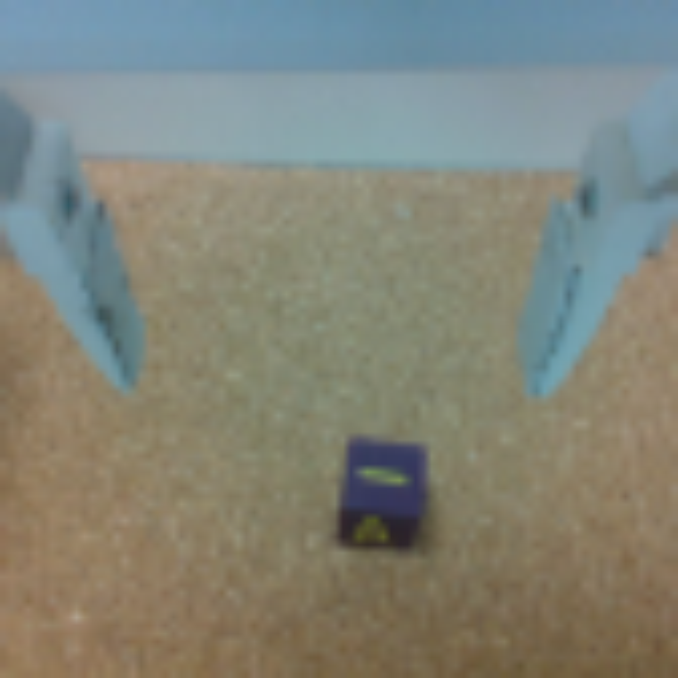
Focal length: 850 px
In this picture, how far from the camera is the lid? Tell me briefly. I can't tell, because I don't see any lid.
